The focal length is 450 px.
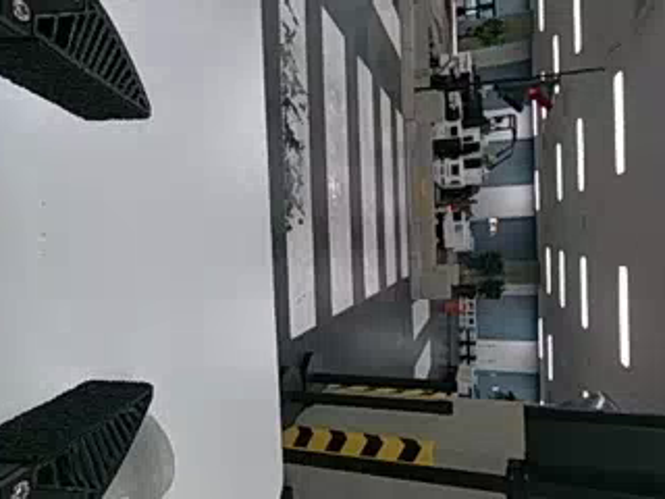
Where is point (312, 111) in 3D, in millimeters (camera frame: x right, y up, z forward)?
(-134, 924, 3007)

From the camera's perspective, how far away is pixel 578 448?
138.6 centimetres

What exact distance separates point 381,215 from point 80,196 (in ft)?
14.96

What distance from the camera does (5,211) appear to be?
1.003 ft

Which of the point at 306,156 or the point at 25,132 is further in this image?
the point at 306,156

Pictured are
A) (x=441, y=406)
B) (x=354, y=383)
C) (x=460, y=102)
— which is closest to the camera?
(x=441, y=406)

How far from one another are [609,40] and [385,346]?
4898 millimetres

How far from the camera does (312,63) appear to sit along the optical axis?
3.03 meters

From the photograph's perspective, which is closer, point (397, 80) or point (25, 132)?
point (25, 132)

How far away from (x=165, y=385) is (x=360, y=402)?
6.418 feet

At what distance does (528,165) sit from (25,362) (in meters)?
12.93

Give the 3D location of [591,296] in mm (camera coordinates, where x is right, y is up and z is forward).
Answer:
(4215, -763, 7460)

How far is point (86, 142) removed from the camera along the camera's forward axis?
1.229ft

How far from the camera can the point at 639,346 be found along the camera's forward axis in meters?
5.20

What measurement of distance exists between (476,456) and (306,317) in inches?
47.62

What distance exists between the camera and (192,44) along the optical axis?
0.52 m

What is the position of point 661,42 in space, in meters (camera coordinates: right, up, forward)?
(3.132, 1.972, 4.352)

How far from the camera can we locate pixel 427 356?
8191 mm

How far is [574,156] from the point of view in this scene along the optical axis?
8538 millimetres

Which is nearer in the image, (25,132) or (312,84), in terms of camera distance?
(25,132)

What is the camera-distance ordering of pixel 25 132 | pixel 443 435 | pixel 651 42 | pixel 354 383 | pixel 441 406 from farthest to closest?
pixel 651 42 > pixel 354 383 > pixel 443 435 > pixel 441 406 > pixel 25 132

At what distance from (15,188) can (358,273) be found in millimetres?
3688

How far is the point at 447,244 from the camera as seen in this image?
918.4 cm
